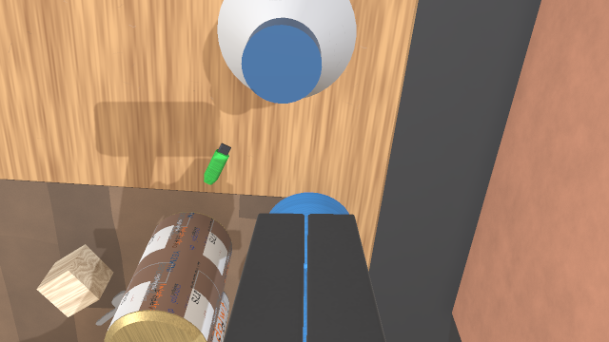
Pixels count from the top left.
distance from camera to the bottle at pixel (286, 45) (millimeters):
192
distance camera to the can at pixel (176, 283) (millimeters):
342
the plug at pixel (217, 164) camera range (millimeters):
397
